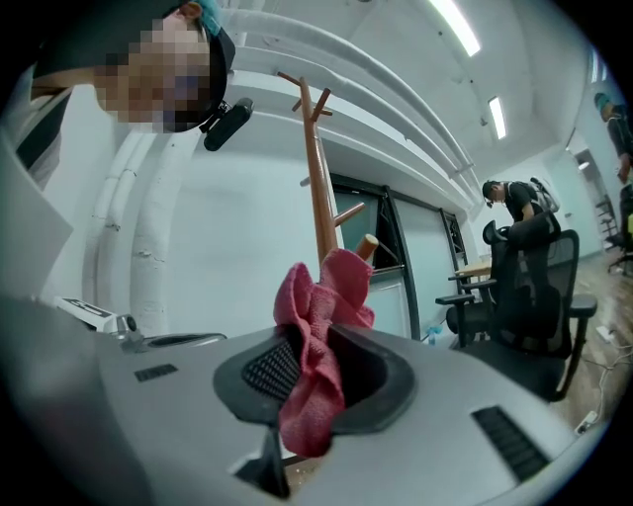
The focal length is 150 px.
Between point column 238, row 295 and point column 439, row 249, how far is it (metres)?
2.362 meters
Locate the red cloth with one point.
column 316, row 315
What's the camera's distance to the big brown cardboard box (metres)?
The camera can't see the big brown cardboard box from here.
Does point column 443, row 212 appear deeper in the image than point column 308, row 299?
yes
